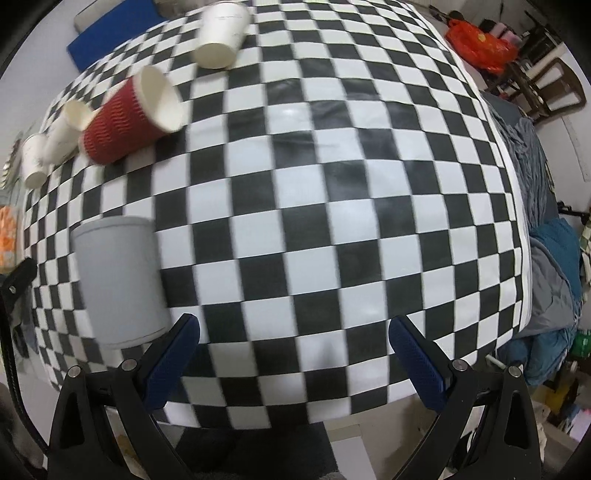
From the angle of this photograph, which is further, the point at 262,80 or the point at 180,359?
the point at 262,80

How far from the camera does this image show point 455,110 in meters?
0.208

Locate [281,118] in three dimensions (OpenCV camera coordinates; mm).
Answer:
(-13, -135, 205)

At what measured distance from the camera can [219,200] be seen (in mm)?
202

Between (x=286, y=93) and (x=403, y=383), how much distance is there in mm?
341

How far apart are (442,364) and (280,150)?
0.209m

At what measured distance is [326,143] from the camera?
205 millimetres

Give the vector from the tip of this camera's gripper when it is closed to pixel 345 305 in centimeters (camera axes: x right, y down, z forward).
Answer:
(4.6, 1.3, 7.1)

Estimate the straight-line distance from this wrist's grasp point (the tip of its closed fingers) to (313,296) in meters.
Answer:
0.073

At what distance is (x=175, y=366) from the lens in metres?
0.081

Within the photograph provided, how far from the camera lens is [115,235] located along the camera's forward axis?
0.134m

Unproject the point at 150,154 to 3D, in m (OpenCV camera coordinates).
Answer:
(-0.161, -0.108, 0.202)

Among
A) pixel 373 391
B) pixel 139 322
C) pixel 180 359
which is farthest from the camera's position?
pixel 373 391

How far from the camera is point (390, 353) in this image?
0.199 m

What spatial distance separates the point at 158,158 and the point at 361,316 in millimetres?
266

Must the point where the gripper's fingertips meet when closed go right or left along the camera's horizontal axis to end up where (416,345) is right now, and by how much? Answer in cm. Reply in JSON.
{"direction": "right", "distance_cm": 5.0}

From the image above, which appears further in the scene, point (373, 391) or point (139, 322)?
point (373, 391)

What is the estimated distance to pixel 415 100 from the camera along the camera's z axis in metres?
0.208

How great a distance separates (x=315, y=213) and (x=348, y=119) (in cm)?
11.0

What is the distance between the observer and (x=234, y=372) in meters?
0.197

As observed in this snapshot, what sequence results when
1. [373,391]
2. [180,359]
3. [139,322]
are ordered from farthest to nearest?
[373,391], [139,322], [180,359]

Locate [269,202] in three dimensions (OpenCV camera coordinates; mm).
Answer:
(-22, -43, 202)

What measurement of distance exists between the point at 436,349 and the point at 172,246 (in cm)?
22.2

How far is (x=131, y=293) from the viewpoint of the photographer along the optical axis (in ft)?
0.469

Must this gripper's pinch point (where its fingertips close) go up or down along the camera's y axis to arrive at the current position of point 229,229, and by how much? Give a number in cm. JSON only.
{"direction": "up", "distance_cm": 5.6}

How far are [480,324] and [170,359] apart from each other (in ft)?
1.016

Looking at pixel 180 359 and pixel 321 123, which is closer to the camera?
pixel 180 359
